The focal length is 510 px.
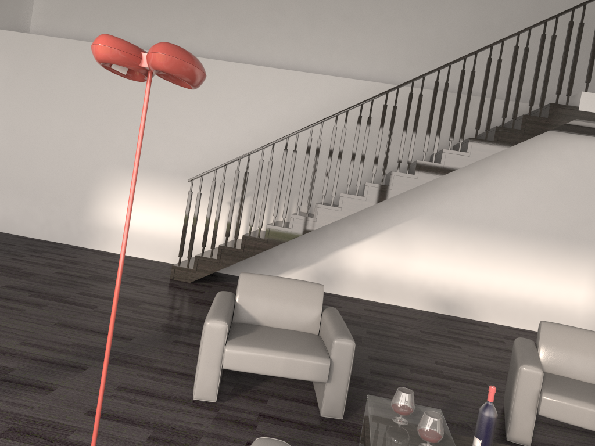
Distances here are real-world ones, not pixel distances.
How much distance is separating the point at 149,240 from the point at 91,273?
1502 millimetres

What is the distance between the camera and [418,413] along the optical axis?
2.68m

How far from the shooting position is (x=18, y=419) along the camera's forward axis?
8.68 feet

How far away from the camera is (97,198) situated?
758 cm

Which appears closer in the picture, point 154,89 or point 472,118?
point 472,118

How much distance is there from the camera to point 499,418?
3706 mm

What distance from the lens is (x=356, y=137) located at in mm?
6173

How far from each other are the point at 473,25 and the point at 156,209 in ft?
18.2

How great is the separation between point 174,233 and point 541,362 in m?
5.19

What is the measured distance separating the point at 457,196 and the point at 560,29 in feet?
10.5

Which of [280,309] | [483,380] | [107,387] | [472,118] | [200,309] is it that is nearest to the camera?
[107,387]

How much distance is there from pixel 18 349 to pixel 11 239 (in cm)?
438

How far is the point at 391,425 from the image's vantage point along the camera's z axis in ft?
8.15

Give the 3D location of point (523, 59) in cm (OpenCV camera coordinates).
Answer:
(261, -166, 595)

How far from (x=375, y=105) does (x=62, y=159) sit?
464 cm

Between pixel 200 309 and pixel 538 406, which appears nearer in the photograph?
pixel 538 406

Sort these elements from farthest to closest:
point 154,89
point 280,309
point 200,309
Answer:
1. point 154,89
2. point 200,309
3. point 280,309

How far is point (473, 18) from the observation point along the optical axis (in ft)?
26.0

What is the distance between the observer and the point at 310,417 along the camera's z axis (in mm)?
3216

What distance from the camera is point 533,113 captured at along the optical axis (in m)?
6.45

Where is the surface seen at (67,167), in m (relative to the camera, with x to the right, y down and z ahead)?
(-3.40, -0.53, 7.63)

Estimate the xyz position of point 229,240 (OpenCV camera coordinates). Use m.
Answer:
(-0.97, 0.54, 7.37)
